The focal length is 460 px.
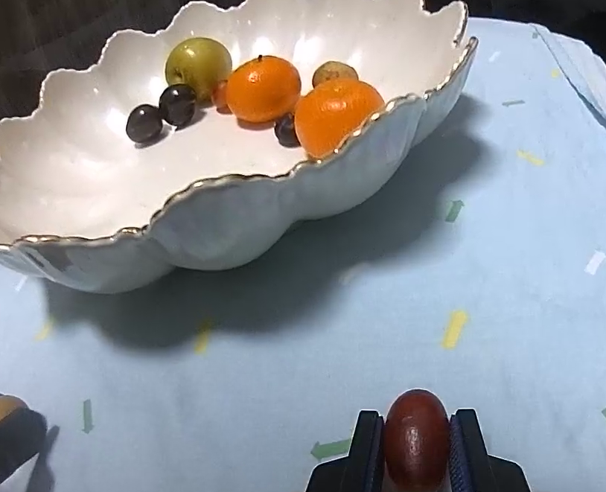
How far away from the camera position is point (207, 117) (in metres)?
0.299

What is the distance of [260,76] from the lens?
25.4cm

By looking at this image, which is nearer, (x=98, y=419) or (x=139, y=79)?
(x=98, y=419)

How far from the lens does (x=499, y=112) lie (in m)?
0.244

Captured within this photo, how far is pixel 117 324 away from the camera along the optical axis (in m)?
0.190

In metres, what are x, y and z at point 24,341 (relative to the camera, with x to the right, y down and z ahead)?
(-0.145, 0.041, 0.199)

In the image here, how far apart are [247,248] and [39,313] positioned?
0.447ft

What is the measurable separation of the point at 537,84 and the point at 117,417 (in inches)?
11.76

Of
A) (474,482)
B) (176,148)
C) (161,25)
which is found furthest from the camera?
(161,25)

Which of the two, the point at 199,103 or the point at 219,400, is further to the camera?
the point at 199,103

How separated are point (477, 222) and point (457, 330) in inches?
2.22

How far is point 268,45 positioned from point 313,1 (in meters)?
0.046

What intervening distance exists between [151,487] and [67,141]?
0.240 m

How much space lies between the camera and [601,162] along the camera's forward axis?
194 mm

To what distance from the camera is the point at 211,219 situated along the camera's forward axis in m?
0.132

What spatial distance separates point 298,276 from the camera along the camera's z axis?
0.185 metres

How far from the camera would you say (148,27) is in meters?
0.627

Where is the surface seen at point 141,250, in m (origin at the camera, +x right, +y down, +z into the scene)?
(-0.052, 0.000, 0.141)

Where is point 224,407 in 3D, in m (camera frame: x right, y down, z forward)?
(-0.029, 0.054, 0.149)

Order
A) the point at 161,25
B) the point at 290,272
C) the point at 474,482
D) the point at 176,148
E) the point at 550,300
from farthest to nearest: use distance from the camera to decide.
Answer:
the point at 161,25, the point at 176,148, the point at 290,272, the point at 550,300, the point at 474,482

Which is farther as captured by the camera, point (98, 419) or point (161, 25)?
point (161, 25)

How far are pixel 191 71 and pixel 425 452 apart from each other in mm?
277

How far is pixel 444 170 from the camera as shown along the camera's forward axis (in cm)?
21.3
